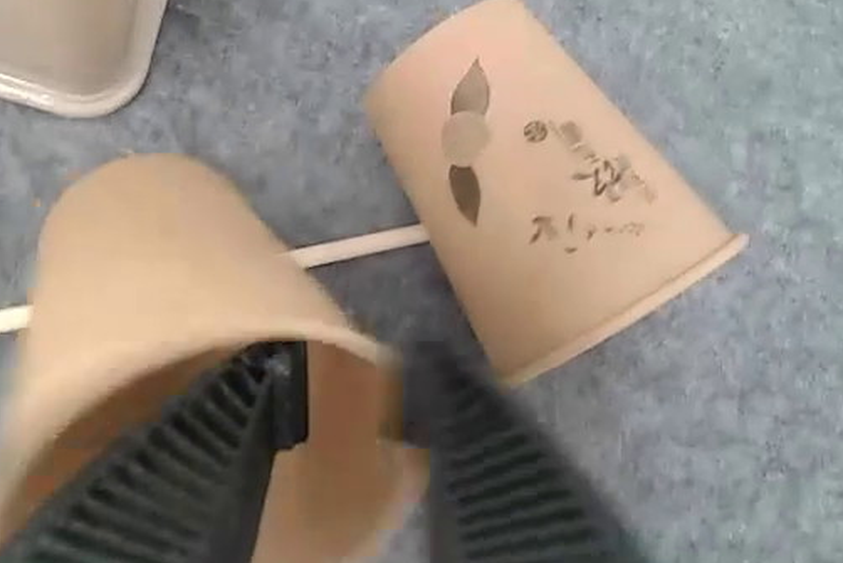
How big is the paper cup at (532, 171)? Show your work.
Physical size ~ 8.4 cm
Endpoints: (437, 27), (632, 321)
Size in the image = sqrt((632 - 437)**2 + (321 - 27)**2) = 353 px
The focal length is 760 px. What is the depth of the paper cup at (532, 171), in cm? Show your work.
Depth = focal length * physical size / size in the image = 760 * 8.4 / 353 = 18.1 cm
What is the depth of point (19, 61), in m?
0.194
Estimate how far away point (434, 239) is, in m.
0.200
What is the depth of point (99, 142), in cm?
21.2
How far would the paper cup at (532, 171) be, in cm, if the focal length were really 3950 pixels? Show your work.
Depth = focal length * physical size / size in the image = 3950 * 8.4 / 353 = 94.0 cm
